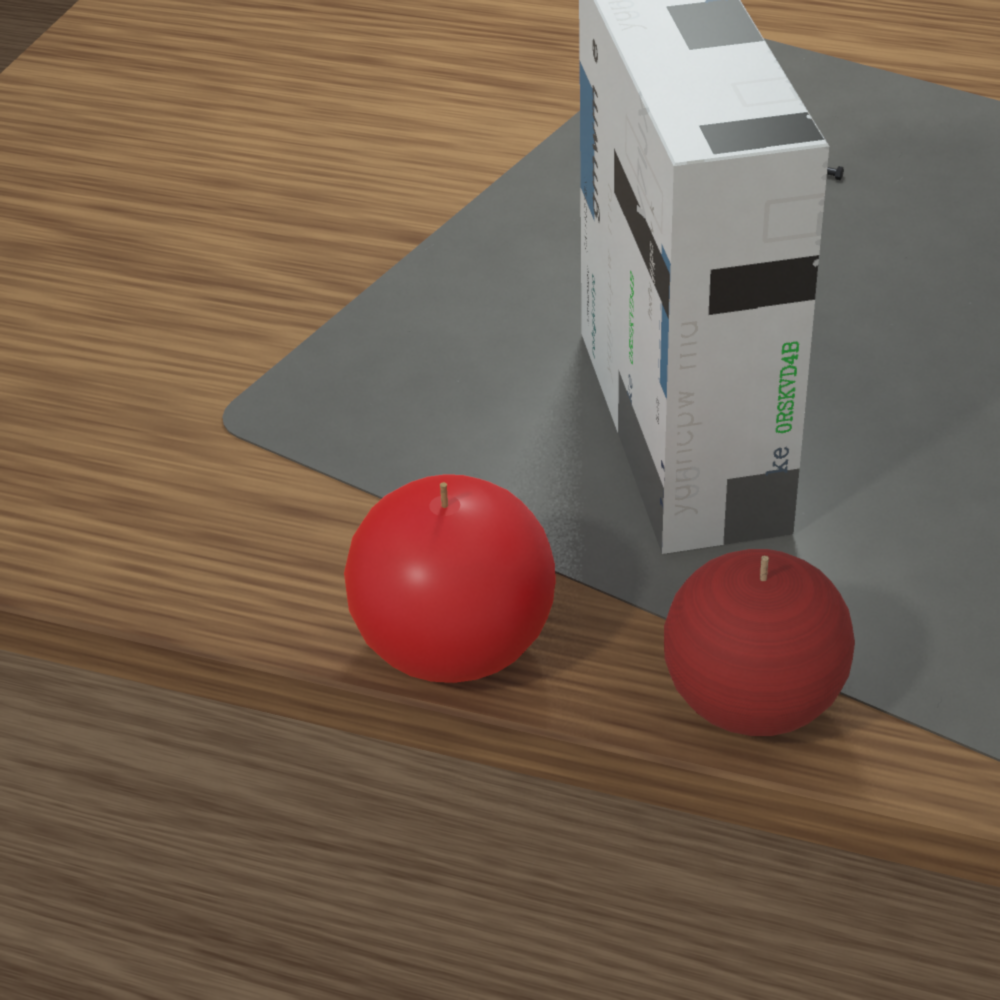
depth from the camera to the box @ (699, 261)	689 millimetres
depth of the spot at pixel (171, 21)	1159 millimetres
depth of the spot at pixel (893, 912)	1774 millimetres
